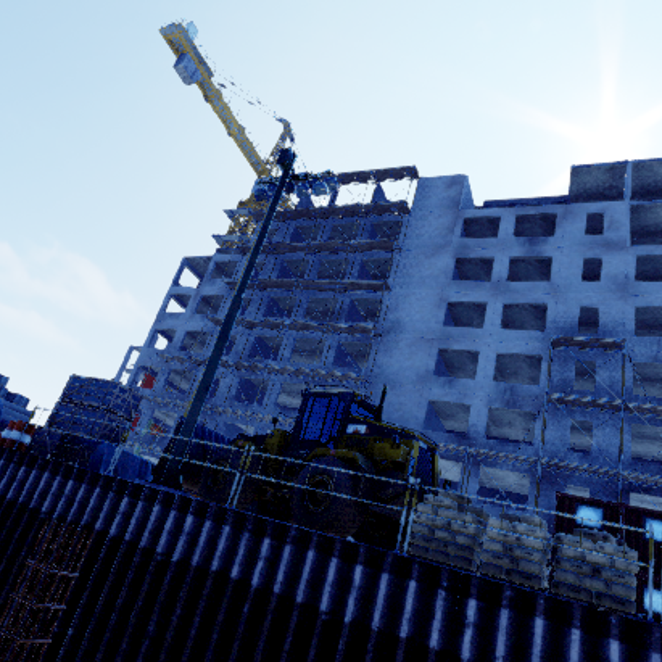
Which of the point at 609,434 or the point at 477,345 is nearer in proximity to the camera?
the point at 609,434

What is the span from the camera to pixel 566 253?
124 feet

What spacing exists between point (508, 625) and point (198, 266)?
50.9 m

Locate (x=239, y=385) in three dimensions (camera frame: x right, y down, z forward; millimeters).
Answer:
(-7807, 4617, 43014)

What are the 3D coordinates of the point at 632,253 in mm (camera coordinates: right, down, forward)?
(20334, -5233, 35902)

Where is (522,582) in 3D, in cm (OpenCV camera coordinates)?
(336, 444, 927)

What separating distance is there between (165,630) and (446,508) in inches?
244

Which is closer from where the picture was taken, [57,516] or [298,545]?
[298,545]

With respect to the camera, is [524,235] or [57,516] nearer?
[57,516]

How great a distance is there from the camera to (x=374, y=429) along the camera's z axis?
14037mm

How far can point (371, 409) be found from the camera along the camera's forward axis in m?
15.7

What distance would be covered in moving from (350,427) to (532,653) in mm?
7423

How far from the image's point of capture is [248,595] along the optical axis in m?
9.87

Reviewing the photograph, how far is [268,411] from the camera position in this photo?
40.5 meters

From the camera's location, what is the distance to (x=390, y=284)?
138ft

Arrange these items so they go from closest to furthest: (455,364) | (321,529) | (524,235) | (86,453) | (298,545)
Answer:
(298,545) < (321,529) < (86,453) < (455,364) < (524,235)

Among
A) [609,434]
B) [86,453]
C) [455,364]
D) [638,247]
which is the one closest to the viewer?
[86,453]

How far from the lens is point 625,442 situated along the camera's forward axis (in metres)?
30.5

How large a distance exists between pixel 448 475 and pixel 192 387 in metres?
22.5

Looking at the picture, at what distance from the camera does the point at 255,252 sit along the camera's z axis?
15.7 metres

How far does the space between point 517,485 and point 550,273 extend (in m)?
16.3

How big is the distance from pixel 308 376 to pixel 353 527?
28.2m

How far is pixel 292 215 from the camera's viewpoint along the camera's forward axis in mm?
49303
